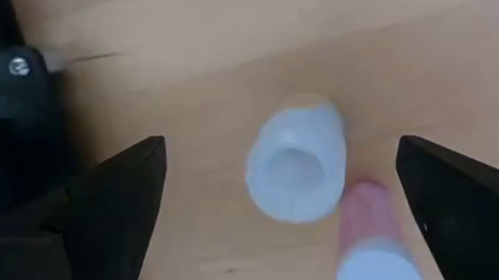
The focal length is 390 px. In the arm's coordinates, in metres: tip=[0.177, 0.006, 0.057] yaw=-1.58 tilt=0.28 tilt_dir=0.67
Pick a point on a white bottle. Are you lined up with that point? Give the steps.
White bottle: at (296, 160)
Spot straight below the gripper: (284, 139)
Gap right in the picture ≈ 0.004 m
Gap up in the picture ≈ -0.007 m
Picture right, in the arm's axes = (cos(yaw), sin(yaw)) = (cos(-1.58), sin(-1.58)) = (-0.009, -1.000)
Picture up, in the arm's axes = (-sin(yaw), cos(yaw)) = (1.000, -0.009)
Move = gap right * picture right + gap up * picture up = 0.004 * (-0.009, -1.000) + (-0.007) * (1.000, -0.009) = (-0.007, -0.004) m
Goal = tip + move = (0.177, 0.006) + (-0.007, -0.004) = (0.170, 0.002) m
Distance to move = sqrt((-0.007)^2 + (-0.004)^2) = 0.008 m
Lined up (within 0.02 m)? 0.008 < 0.02, so yes
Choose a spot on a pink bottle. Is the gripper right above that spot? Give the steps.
Pink bottle: at (378, 275)
Spot straight below the gripper: (284, 139)
Gap right in the picture ≈ 0.030 m
Gap up in the picture ≈ -0.042 m
Picture right, in the arm's axes = (cos(yaw), sin(yaw)) = (cos(-1.58), sin(-1.58)) = (-0.009, -1.000)
Picture up, in the arm's axes = (-sin(yaw), cos(yaw)) = (1.000, -0.009)
Move = gap right * picture right + gap up * picture up = 0.030 * (-0.009, -1.000) + (-0.042) * (1.000, -0.009) = (-0.042, -0.030) m
Goal = tip + move = (0.177, 0.006) + (-0.042, -0.030) = (0.135, -0.024) m
Distance to move = sqrt((-0.042)^2 + (-0.030)^2) = 0.052 m
Lined up (within 0.02 m)? 0.052 >= 0.02, so no
